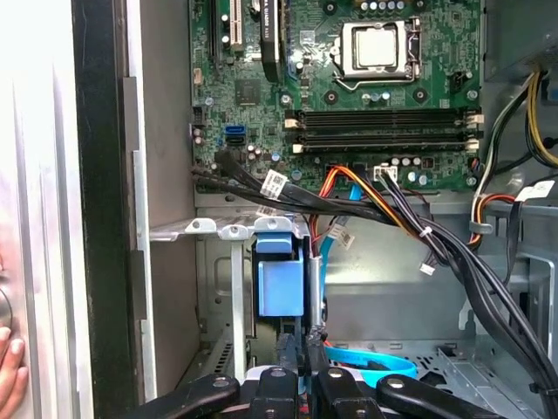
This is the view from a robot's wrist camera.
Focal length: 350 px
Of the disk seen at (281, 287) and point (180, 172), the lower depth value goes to the disk seen at (281, 287).
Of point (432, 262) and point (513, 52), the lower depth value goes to point (513, 52).
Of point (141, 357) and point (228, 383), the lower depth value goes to point (228, 383).
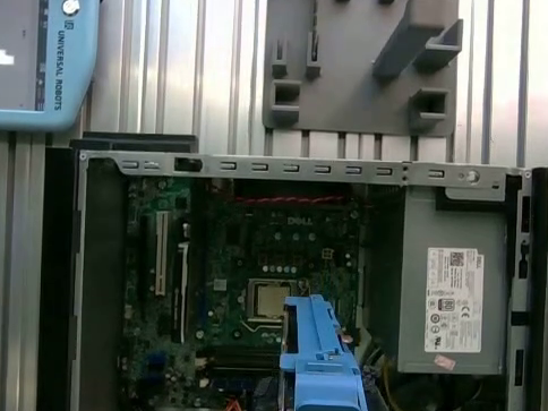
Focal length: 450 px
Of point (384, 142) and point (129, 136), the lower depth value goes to point (129, 136).
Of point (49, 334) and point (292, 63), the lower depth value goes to point (49, 334).
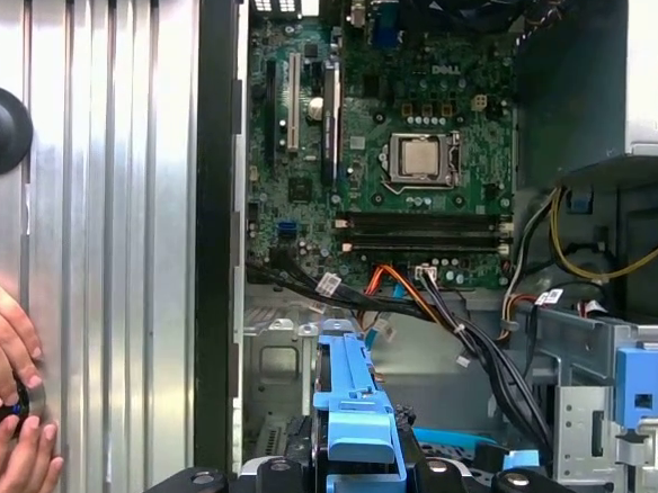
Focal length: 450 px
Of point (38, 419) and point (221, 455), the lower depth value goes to point (221, 455).
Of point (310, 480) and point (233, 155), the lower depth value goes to point (310, 480).
